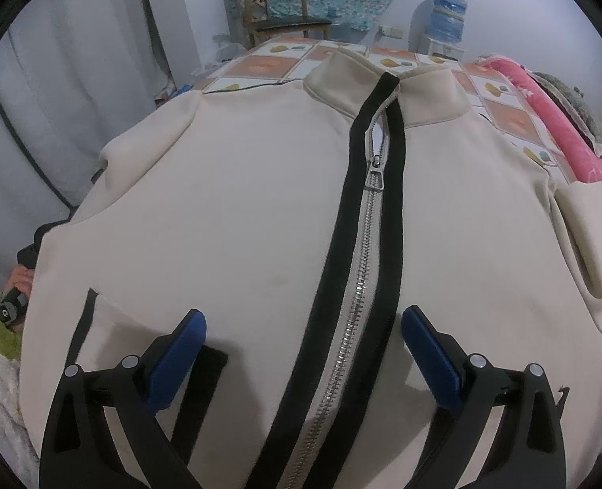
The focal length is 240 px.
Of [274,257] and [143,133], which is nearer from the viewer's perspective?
[274,257]

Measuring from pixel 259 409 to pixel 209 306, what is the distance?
0.06 m

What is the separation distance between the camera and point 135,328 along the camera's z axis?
0.12m

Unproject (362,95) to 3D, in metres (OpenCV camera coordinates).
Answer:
(0.057, -0.137, 0.191)

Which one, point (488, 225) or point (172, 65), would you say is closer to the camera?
point (488, 225)

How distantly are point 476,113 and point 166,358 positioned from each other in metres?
0.33

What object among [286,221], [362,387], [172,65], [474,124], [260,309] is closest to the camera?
[362,387]

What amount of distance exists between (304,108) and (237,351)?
21.1 centimetres

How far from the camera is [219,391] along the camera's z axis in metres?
0.10

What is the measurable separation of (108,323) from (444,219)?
0.24 m

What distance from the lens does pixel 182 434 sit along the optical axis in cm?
9.0

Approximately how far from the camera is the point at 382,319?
0.12 m

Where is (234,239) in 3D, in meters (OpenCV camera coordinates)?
(-0.040, -0.003, 0.143)

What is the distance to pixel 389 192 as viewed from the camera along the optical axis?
15.8cm

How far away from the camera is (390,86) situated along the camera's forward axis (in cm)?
18.0

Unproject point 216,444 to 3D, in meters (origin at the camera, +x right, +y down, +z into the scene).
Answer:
(-0.044, 0.103, 0.089)

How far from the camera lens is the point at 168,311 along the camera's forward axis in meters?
0.12

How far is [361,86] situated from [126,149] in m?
0.23

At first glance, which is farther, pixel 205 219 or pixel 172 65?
pixel 172 65

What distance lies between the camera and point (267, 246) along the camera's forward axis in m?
0.14

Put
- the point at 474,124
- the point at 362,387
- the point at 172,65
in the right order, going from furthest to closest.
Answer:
the point at 172,65 > the point at 474,124 > the point at 362,387

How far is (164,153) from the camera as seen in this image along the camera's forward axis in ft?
0.62

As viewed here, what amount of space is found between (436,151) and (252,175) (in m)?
0.16
